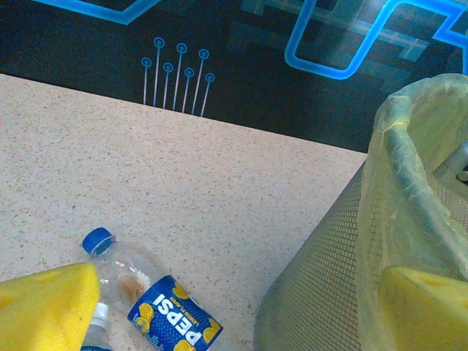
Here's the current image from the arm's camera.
Along the tool's pointing axis, how far past the tip is the bottle @ (139, 288)? Roughly is fine. Tell me briefly.
Close to 0.13 meters.
How do I get my jaws over to the blue label @ (171, 321)? Need all three directions. Roughly is fine. Reply in plain English.
0.06 meters left, 0.16 meters down and 0.10 meters forward from the fingertips.
What left-right shift would put the TCP in line with the bottle @ (139, 288)? Roughly is fine. Tell me briefly.
0.10 meters left.
Up or down from the gripper's aim in the wrist cam: how far to the bottle @ (139, 288)? Roughly is fine. Tell me briefly.
0.15 meters down in the wrist view.
